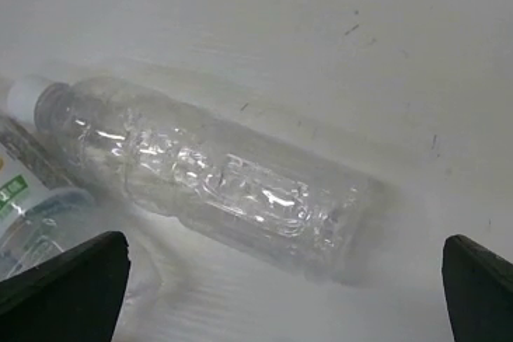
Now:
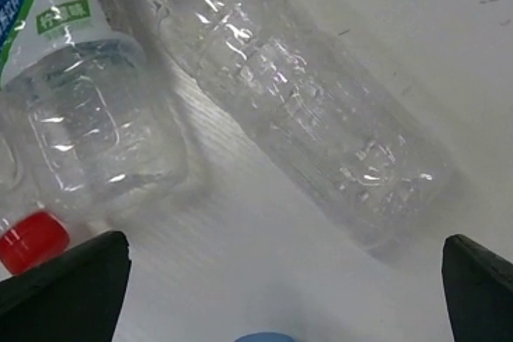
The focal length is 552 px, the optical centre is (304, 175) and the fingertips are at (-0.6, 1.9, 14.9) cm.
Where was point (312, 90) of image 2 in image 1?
[230, 170]
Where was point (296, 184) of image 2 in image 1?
[248, 251]
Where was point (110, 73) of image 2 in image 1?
[60, 225]
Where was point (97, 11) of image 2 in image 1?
[32, 180]
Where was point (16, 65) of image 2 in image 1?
out of view
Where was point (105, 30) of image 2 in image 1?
[44, 191]
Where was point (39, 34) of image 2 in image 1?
out of view
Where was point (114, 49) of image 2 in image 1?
[57, 204]
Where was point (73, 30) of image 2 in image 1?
[19, 202]
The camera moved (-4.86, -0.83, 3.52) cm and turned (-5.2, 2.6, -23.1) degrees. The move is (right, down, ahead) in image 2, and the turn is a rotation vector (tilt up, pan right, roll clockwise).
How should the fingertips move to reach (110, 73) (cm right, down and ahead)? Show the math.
Same point in image 1: (60, 225)
Lens distortion: small
Without the rotation = (60, 225) rotated by (5.2, -2.6, 23.1) degrees = (39, 69)
Shift in x = 39 - 110 = -71 px
Pixels from centre = 39 - 304 = -265 px
Depth = (focal length × move right - pixels from centre × move ahead) / shift = (552 × (-4.86) - (-265) × 3.52) / (-71) = (-2682.72 - (-932.8)) / (-71) = -1749.92 / (-71) = 24.6 cm
Right of the camera = (x - centre x) × depth / focal length = (110 - 304) × 24.6 / 552 = -8.6 cm
Down from the camera = (y - centre y) × depth / focal length = (73 - 175) × 24.6 / 552 = -4.5 cm
Offset = (right, down, depth) - fingertips = (-8.6, -4.5, 24.6) - (-0.6, 1.9, 14.9) = (-8.0, -6.4, 9.7) cm
Between the fingers? no
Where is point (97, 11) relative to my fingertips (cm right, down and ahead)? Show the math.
Same point in image 1: (32, 180)
Lens distortion: small
Without the rotation = (32, 180) rotated by (5.2, -2.6, 23.1) degrees = (28, 14)
Shift in x = 28 - 97 = -69 px
Pixels from centre = 28 - 304 = -276 px
Depth = (focal length × move right - pixels from centre × move ahead) / shift = (552 × (-4.86) - (-276) × 3.52) / (-69) = (-2682.72 - (-971.52)) / (-69) = -1711.2 / (-69) = 24.8 cm
Right of the camera = (x - centre x) × depth / focal length = (97 - 304) × 24.8 / 552 = -9.3 cm
Down from the camera = (y - centre y) × depth / focal length = (11 - 175) × 24.8 / 552 = -7.4 cm
Offset = (right, down, depth) - fingertips = (-9.3, -7.4, 24.8) - (-0.6, 1.9, 14.9) = (-8.7, -9.3, 9.9) cm
Between the fingers? no
